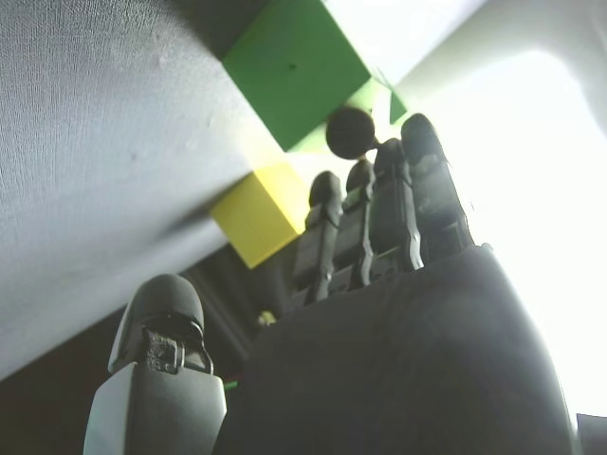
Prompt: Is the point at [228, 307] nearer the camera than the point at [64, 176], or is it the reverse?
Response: point at [64, 176]

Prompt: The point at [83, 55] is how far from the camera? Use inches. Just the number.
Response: 4.5

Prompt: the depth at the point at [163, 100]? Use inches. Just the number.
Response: 6.7

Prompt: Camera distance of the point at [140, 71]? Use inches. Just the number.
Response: 5.6

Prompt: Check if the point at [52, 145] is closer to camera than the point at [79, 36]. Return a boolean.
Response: False

